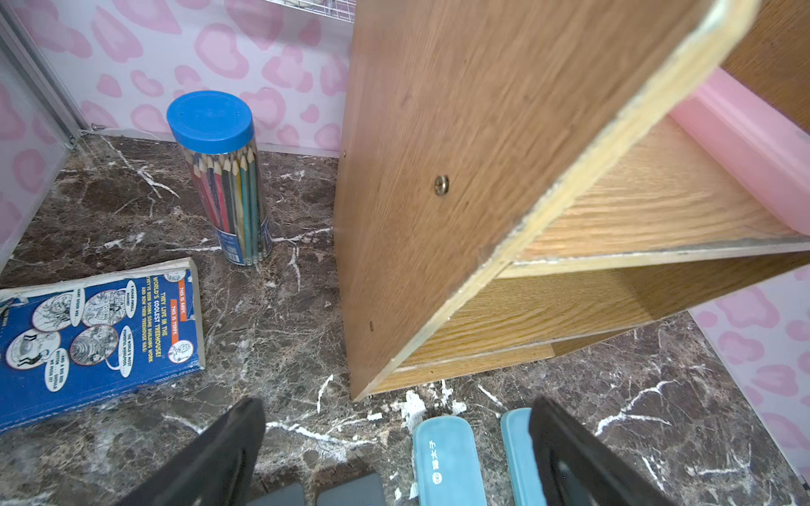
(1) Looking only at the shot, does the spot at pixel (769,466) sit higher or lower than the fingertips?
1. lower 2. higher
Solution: 1
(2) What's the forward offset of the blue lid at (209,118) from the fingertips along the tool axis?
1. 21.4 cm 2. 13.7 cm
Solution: 1
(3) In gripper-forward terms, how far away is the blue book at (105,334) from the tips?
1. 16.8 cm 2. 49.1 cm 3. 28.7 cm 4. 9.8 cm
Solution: 1
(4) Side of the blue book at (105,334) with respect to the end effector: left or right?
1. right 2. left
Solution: 2
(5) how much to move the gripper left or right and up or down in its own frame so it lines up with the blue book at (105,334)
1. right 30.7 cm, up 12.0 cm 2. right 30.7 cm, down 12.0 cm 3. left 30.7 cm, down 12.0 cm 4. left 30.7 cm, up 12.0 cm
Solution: 3
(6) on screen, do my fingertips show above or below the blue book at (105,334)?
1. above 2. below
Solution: 2
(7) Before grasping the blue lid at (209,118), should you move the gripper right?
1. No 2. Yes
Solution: 1
